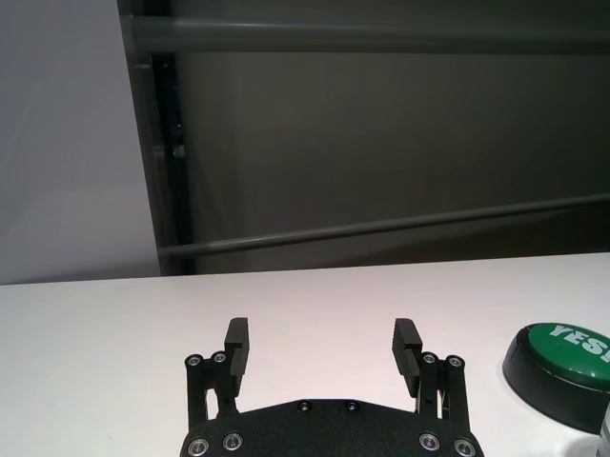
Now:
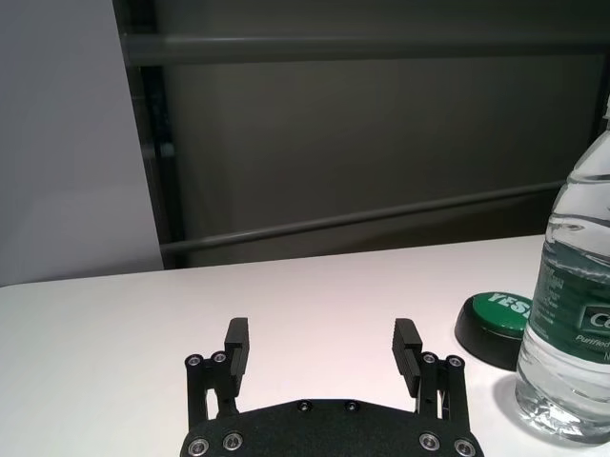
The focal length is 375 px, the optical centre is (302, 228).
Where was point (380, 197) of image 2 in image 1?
[401, 206]
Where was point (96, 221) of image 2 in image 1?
[89, 220]
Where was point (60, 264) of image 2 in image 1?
[47, 266]
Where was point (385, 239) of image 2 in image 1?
[405, 251]
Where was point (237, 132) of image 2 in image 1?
[251, 132]
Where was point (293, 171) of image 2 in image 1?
[308, 176]
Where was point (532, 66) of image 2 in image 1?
[570, 70]
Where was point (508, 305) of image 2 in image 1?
[578, 342]
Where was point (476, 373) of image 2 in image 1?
[537, 430]
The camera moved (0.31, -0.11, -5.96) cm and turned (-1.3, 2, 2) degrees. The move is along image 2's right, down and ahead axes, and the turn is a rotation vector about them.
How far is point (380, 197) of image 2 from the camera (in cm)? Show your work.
In image 1: (401, 206)
Lens distortion: small
With the camera's turn undone = (401, 206) rotated by (1.3, -2, -2) degrees = (386, 194)
Parallax in x = 386 - 380 = 6 px, too small to triangulate
Depth ≈ 100.3 cm
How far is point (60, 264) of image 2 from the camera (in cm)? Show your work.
In image 1: (47, 266)
Lens distortion: small
With the camera's turn undone = (47, 266) rotated by (1.3, -2, -2) degrees = (29, 268)
Parallax in x = 29 - 60 = -31 px
Pixels from centre = 29 - 302 = -273 px
Depth = (focal length · move right - pixels from centre · move ahead) / parallax = (375 · 0.31 - (-273) · (-5.96)) / (-31) = (116.25 - 1627.08) / (-31) = -1510.83 / (-31) = 48.7 cm
